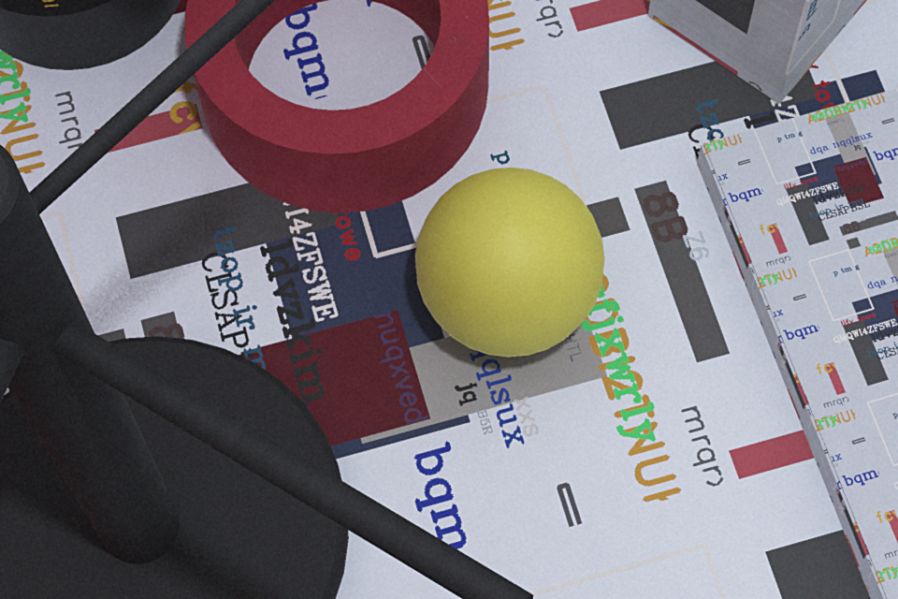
The real-world distance between the ball at pixel (510,261) and point (457,586) is approximately 22.1 cm.
The real-world distance between point (18,278) and point (243,99) is approximately 25.7 cm.
The real-world distance between point (556,307) and point (678,192) is approximately 9.8 cm.
The real-world distance between point (164,547) and point (196,528) is approximately 1.4 cm.
Of the ball at pixel (510,261) and point (457,586), the one sitting further away is the ball at pixel (510,261).
Point (196,528) has a depth from the camera of 69.1 cm.
The depth of point (243,99) is 71.8 cm.
As far as I can tell, point (164,547) is 68.3 cm from the camera.
